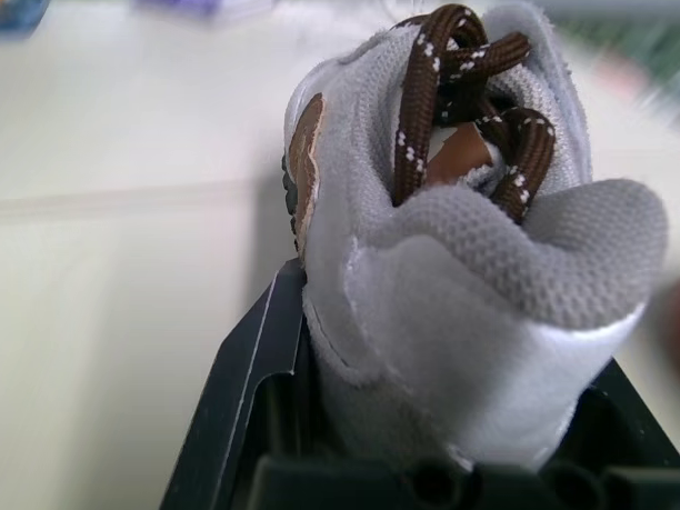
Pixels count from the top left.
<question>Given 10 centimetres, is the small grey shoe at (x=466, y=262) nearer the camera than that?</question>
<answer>yes</answer>
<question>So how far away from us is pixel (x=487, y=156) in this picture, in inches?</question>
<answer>About 2.6 inches.</answer>
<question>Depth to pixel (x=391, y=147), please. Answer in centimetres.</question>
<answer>Depth: 6.8 centimetres.</answer>
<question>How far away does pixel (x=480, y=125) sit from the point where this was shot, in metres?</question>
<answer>0.070 metres, roughly.</answer>
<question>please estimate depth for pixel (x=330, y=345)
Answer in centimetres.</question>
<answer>Close to 6.3 centimetres.</answer>
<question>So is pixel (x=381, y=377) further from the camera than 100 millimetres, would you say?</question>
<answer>no</answer>
